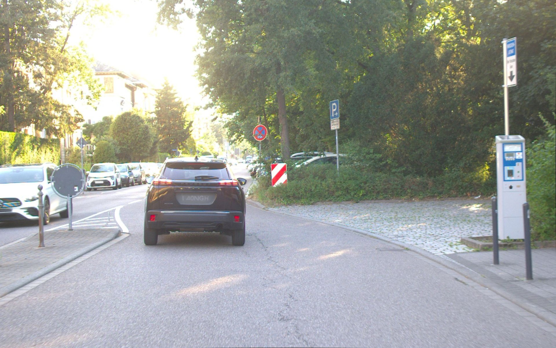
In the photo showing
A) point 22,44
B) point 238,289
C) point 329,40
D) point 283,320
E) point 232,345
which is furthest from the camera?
point 22,44

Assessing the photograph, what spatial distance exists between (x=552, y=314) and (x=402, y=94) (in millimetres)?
22569

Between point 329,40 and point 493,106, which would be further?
point 329,40

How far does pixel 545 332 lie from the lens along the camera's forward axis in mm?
8931

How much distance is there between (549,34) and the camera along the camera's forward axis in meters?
27.4

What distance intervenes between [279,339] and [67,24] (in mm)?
55522

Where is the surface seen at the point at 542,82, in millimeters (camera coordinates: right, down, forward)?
(7682, -2519, 28627)

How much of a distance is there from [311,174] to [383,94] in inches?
140

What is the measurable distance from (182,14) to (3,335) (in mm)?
25703

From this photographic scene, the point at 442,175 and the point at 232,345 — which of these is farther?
the point at 442,175

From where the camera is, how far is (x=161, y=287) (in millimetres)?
11675

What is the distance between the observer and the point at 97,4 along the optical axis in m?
71.0

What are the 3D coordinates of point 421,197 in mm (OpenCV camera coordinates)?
(4669, 853, 31871)

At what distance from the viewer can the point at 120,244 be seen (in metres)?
17.5

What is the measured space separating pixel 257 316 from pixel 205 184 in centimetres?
672

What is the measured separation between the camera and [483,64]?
32.0 meters

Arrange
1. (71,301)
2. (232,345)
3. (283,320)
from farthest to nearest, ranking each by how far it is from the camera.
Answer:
(71,301) → (283,320) → (232,345)

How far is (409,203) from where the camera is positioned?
100 ft

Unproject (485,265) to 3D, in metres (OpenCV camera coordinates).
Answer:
(2.94, 1.33, 13.94)

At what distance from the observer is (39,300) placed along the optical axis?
34.3 ft

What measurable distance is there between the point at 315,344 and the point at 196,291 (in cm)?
338

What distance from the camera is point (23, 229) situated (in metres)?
21.5

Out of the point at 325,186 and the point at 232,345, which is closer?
the point at 232,345
